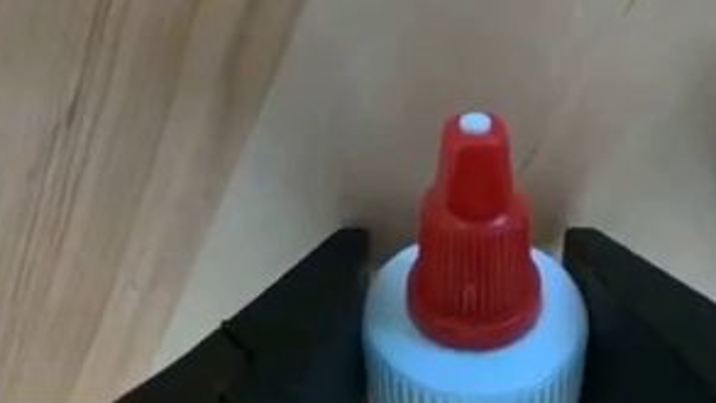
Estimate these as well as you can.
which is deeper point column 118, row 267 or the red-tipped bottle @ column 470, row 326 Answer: point column 118, row 267
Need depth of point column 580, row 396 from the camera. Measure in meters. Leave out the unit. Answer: 0.10
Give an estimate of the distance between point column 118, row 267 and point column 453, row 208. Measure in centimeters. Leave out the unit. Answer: 5
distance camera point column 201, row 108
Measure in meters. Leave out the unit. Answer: 0.10
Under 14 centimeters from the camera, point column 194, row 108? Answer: Yes
